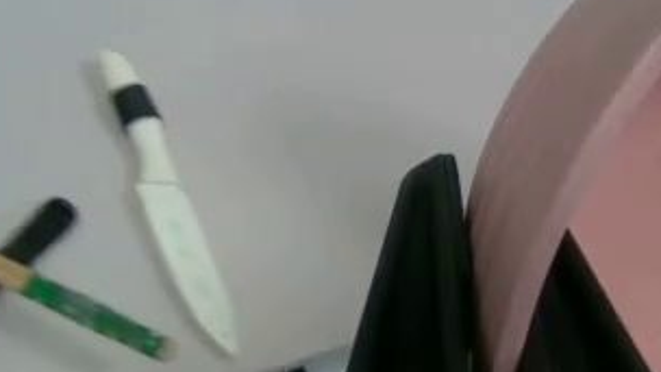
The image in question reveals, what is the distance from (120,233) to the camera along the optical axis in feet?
1.36

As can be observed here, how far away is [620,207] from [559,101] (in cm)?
6.7

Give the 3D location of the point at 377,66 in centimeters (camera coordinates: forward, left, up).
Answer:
(57.6, -3.8, 9.5)

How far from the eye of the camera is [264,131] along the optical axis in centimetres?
49.5

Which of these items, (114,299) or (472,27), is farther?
(472,27)

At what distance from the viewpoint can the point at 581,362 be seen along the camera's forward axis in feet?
0.26

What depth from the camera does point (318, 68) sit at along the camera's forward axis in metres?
0.55

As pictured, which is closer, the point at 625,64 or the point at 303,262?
the point at 625,64

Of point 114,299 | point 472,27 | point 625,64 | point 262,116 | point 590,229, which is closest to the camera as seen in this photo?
point 625,64

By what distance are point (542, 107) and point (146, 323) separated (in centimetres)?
34.0

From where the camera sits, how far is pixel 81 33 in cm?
48.3

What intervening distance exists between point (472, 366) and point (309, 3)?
53.3 cm

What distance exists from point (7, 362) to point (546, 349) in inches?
13.23

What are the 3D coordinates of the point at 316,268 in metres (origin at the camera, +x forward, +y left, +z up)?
(0.449, 0.008, -0.052)

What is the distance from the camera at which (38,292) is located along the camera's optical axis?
0.35 m

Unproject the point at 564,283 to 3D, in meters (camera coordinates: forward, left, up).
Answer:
(0.087, -0.030, -0.012)

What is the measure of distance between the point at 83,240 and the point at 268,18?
0.23m

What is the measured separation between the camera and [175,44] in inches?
19.95

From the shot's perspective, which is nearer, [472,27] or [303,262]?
[303,262]

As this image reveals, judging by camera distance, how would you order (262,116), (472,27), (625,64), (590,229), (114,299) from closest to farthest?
(625,64) → (590,229) → (114,299) → (262,116) → (472,27)

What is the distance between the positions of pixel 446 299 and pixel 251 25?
19.08 inches

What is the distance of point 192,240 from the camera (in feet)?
1.38

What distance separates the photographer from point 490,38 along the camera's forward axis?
2.165 ft
